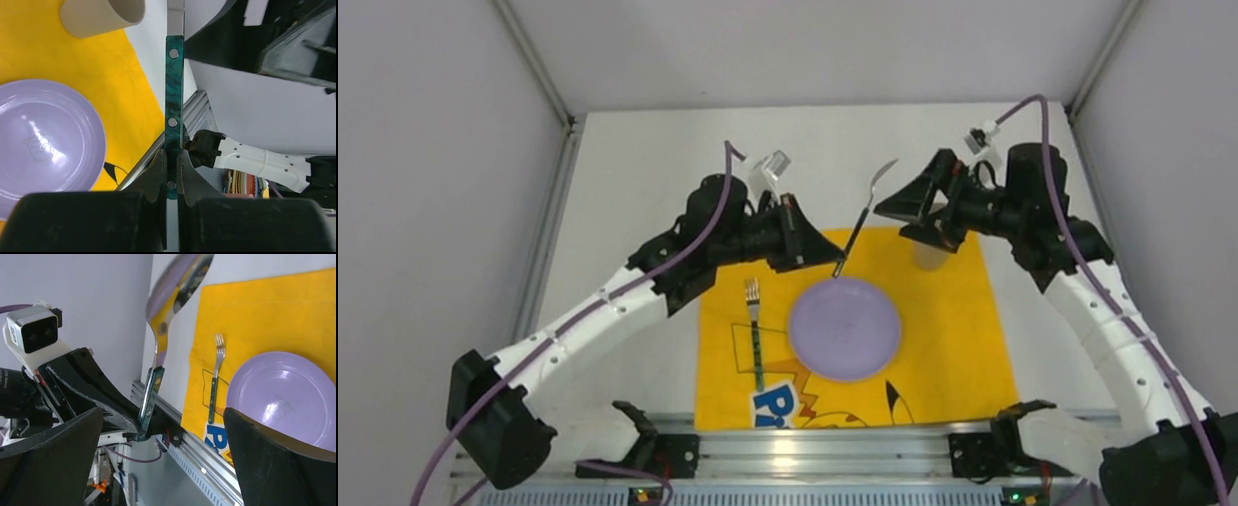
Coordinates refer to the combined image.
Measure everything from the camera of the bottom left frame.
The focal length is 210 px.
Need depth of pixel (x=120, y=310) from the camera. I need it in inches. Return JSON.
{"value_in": 31.5}
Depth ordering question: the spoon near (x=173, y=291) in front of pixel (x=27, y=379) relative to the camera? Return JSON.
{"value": true}
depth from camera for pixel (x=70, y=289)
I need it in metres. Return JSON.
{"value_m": 0.693}
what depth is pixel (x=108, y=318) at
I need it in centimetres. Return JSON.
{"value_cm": 78.6}
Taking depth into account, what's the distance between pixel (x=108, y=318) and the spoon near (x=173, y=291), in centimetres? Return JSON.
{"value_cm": 73.1}
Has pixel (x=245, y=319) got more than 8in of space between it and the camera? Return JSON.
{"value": true}
